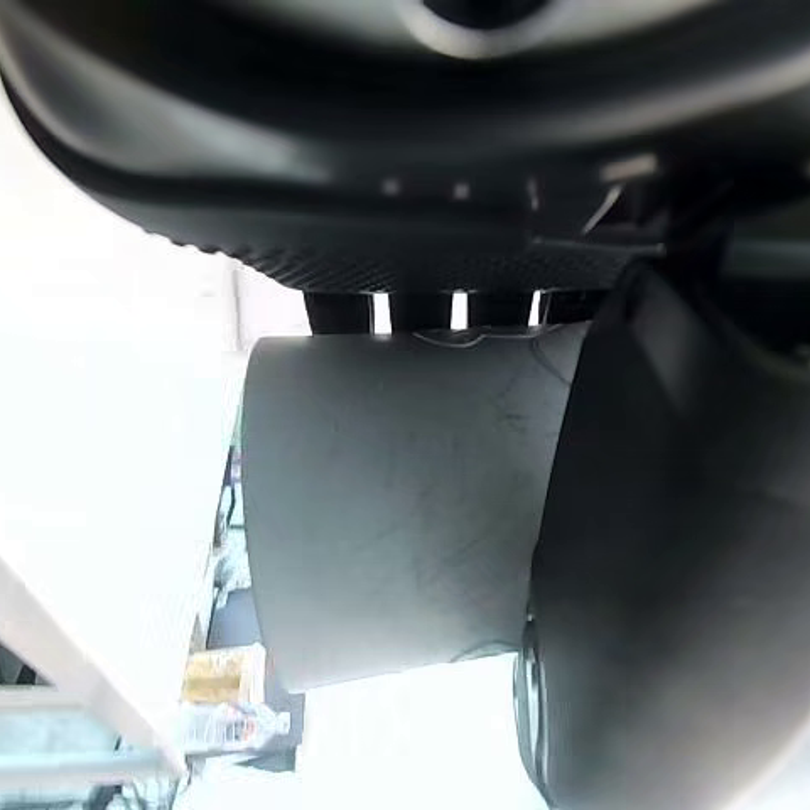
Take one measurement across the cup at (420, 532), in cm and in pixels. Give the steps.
Physical size ≈ 6.0 cm
Opposite edges: (411, 336), (427, 663)
Size in pixels = sqrt((427 - 411)^2 + (663 - 336)^2) = 327 px
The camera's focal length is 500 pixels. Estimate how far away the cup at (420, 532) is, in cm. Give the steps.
Depth = focal length * physical size / size in pixels = 500 * 6.0 / 327 = 9.2 cm
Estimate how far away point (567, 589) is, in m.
0.069
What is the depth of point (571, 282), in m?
0.078
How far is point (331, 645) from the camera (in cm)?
8.5
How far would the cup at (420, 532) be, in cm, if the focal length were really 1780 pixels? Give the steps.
Depth = focal length * physical size / size in pixels = 1780 * 6.0 / 327 = 32.7 cm
